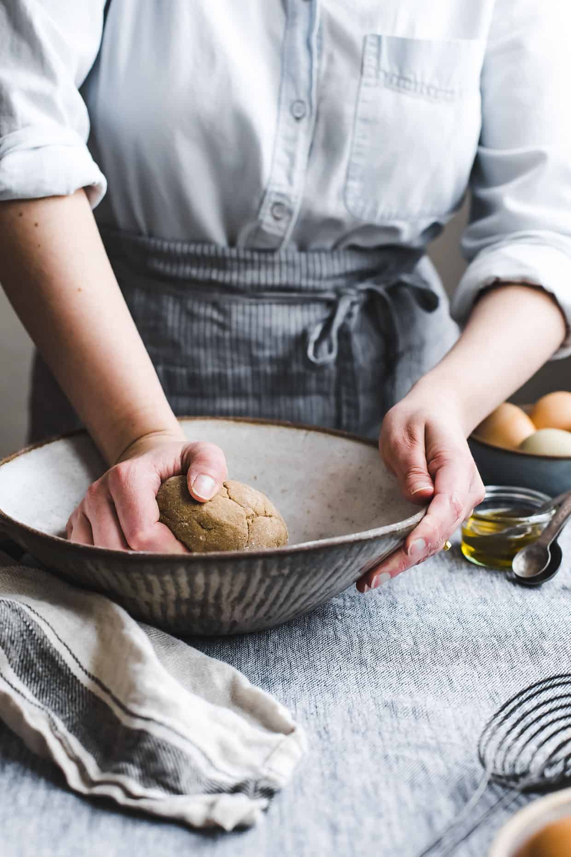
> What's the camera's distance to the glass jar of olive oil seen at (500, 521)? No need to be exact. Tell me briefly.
Roughly 103 cm.
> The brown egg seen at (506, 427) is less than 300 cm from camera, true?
Yes
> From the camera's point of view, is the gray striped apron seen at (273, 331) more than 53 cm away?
Yes
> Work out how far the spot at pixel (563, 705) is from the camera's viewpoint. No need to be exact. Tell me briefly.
I'd say 84 cm.
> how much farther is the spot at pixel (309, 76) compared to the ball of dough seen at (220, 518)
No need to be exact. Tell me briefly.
The spot at pixel (309, 76) is farther by 21 cm.
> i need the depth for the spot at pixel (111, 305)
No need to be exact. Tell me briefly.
I'd say 103 cm.
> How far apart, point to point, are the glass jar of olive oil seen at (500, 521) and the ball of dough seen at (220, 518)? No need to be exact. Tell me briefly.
About 26 cm, straight-line.
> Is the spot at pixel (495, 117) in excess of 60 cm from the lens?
Yes
